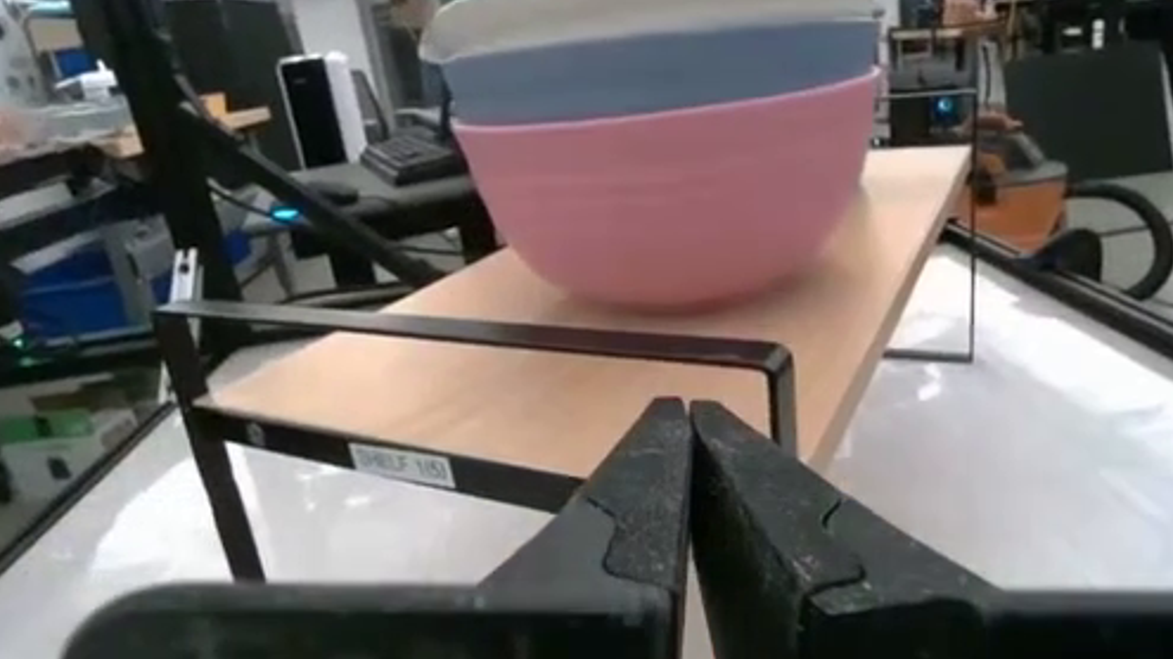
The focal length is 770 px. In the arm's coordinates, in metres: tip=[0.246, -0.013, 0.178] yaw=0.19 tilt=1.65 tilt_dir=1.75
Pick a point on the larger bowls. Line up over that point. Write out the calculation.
Larger bowls: pixel (664, 96)
Going straight down, the gripper lands: below the picture
Offset right in the picture ≈ 0.010 m
Offset up in the picture ≈ 0.125 m
Picture right, in the arm's axes = (cos(yaw), sin(yaw)) = (cos(0.19), sin(0.19)) = (0.982, 0.189)
Picture up, in the arm's axes = (-sin(yaw), cos(yaw)) = (-0.189, 0.982)
Move = offset right × picture right + offset up × picture up = 0.010 × (0.982, 0.189) + 0.125 × (-0.189, 0.982) = (-0.014, 0.125) m
New position = tip + move = (0.246, -0.013) + (-0.014, 0.125) = (0.232, 0.112) m
Length of the move = √((-0.014)² + 0.125²) = 0.126 m
Lined up before the move (within 0.02 m)? 0.126 ≥ 0.02, so no
